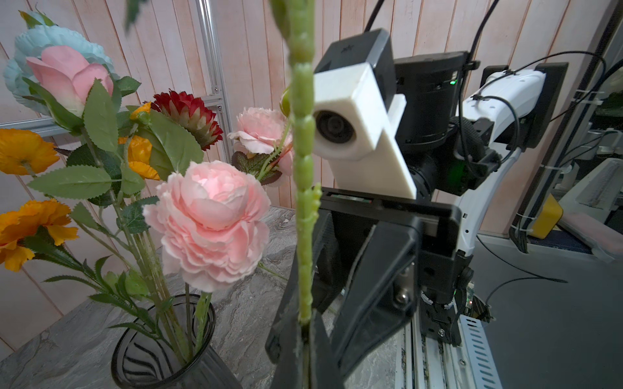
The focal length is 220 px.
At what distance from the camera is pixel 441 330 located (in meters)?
0.425

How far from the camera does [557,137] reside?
0.514 m

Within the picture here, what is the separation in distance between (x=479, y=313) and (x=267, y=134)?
56.1cm

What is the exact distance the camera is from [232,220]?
0.125 metres

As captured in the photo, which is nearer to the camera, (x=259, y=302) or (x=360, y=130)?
(x=360, y=130)

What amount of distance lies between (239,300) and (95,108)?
1.444 feet

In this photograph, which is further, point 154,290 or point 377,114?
point 154,290

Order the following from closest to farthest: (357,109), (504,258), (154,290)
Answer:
(357,109) < (154,290) < (504,258)

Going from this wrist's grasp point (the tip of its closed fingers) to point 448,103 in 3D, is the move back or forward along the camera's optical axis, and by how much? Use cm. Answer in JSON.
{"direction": "forward", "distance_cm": 5.2}

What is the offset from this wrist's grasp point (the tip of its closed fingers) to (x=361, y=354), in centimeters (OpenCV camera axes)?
(2.5, 1.7, 0.5)

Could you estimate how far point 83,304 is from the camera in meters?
0.513

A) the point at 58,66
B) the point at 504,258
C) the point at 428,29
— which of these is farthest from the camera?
the point at 504,258

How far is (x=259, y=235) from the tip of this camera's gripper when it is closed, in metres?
0.065

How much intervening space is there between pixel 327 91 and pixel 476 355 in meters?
0.536

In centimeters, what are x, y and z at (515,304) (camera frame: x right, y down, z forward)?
(46.3, 21.7, 47.9)

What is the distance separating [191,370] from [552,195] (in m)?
0.910

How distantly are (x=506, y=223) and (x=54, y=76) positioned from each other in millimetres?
949

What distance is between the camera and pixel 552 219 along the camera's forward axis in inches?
23.31

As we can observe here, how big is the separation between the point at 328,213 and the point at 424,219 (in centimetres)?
5.1

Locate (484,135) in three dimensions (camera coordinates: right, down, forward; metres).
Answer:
(0.173, -0.058, 0.211)

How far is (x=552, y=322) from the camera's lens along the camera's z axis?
1.459ft

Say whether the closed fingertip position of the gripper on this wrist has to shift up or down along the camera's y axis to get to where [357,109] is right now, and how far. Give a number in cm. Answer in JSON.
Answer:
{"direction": "up", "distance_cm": 7.9}

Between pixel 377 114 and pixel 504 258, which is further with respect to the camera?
pixel 504 258

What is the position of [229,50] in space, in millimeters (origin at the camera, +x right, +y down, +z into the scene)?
(-261, -479, 747)

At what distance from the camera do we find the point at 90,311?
0.498 m

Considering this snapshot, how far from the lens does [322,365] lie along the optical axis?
0.212ft

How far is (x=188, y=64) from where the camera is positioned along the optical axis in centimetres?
69.5
